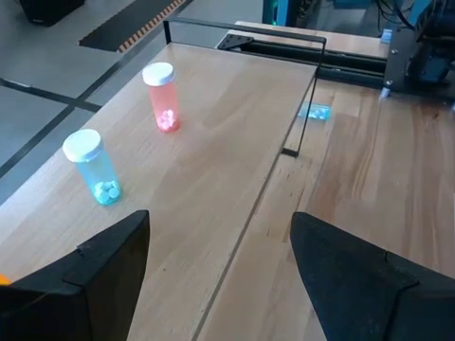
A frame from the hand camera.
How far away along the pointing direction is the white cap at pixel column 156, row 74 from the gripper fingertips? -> 18 centimeters.
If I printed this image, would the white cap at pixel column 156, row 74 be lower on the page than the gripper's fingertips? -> No.
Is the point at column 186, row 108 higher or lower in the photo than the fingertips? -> Higher.
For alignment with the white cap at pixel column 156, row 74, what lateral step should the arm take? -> 5 centimeters to the left.
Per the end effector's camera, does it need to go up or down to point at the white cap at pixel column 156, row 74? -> Up.
